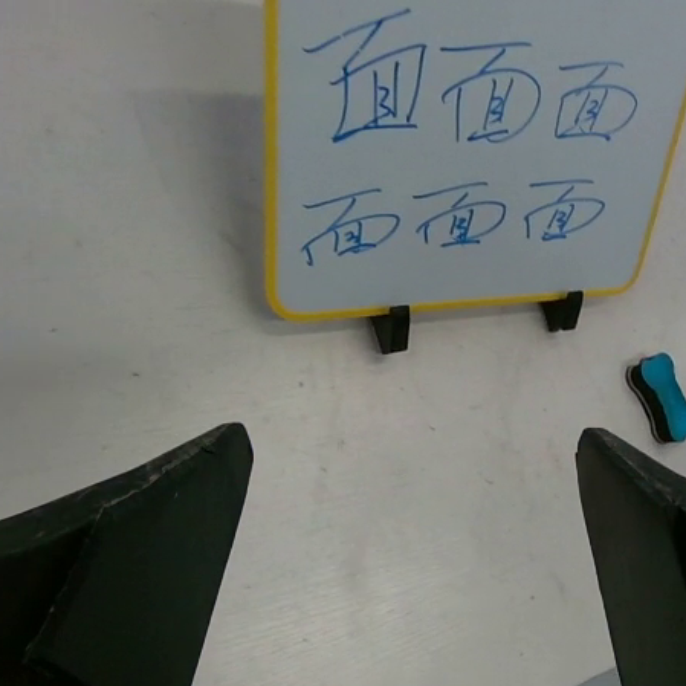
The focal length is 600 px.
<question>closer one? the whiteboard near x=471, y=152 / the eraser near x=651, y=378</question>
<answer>the whiteboard</answer>
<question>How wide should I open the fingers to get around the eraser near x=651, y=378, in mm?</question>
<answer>34 mm</answer>
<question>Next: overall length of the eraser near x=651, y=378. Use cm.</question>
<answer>7.4 cm</answer>
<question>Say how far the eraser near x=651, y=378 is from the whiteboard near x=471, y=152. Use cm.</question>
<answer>24.1 cm</answer>
